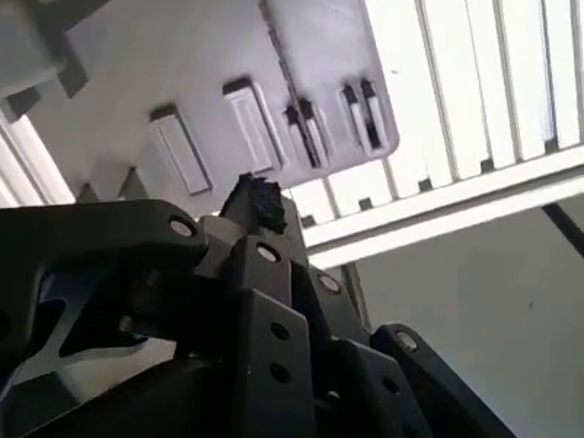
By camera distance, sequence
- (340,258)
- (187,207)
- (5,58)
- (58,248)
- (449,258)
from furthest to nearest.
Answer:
(449,258), (340,258), (187,207), (5,58), (58,248)

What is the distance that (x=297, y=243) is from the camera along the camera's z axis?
0.450ft

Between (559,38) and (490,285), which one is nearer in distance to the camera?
(559,38)

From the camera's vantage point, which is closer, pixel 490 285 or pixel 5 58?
pixel 5 58

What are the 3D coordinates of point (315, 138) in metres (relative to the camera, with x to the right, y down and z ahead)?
(0.013, -0.046, 0.339)

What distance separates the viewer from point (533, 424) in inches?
64.98

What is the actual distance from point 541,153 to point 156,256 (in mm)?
328

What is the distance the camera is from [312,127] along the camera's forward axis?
0.34 meters

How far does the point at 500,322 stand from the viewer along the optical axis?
1.45m

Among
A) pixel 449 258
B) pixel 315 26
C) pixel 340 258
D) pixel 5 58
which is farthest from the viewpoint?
pixel 449 258

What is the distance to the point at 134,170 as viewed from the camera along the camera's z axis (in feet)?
1.16

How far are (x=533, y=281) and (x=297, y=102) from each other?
1.21 meters

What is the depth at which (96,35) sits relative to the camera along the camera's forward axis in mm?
313

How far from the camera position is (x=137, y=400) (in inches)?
2.86

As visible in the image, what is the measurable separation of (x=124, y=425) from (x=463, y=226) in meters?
0.35

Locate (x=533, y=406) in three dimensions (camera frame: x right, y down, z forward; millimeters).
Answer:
(659, 515, 1611)

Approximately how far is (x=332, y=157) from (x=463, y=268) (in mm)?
1082

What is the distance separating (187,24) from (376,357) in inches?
10.31

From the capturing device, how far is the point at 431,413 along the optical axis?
10.2cm

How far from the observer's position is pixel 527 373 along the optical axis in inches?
60.80

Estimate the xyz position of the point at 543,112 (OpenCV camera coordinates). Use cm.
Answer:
(15.3, -6.5, 36.5)

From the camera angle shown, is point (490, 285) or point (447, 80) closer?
point (447, 80)

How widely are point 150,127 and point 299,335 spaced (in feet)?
0.88
